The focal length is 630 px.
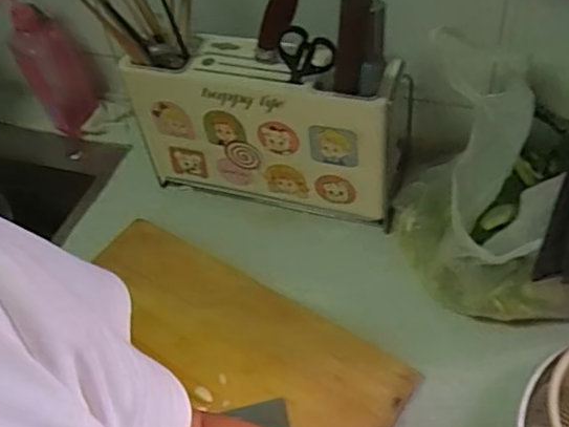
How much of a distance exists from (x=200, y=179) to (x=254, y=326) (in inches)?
10.02

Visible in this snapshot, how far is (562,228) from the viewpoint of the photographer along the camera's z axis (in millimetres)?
613

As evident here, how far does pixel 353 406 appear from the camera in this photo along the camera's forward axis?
0.69 m

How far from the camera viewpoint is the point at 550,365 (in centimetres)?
68.3

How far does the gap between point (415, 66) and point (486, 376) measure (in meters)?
0.41

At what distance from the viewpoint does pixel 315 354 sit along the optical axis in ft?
2.44

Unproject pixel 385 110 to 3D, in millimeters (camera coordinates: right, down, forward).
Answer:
(115, -117, 709)

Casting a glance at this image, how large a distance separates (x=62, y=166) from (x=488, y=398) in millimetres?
748

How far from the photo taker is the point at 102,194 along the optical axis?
3.364ft

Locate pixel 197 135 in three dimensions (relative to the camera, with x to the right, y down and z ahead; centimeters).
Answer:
(-11.6, -10.3, 83.6)

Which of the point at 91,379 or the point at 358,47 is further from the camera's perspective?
the point at 358,47

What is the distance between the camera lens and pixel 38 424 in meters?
0.23

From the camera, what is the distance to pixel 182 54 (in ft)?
2.54

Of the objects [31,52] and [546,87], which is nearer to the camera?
[546,87]

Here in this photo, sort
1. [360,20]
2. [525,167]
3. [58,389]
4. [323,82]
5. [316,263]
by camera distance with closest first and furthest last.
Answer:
[58,389]
[360,20]
[323,82]
[525,167]
[316,263]

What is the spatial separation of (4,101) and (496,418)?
0.96m

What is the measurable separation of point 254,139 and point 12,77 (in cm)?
56.9

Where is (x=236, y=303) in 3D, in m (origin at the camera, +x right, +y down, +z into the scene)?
(-0.061, 0.114, 0.798)

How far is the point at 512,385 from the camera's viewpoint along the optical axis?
0.71 meters

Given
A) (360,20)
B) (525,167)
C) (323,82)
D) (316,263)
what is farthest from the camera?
(316,263)

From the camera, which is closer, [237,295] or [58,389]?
[58,389]

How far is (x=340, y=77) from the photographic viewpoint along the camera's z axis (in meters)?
0.70

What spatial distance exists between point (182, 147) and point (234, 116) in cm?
11.9
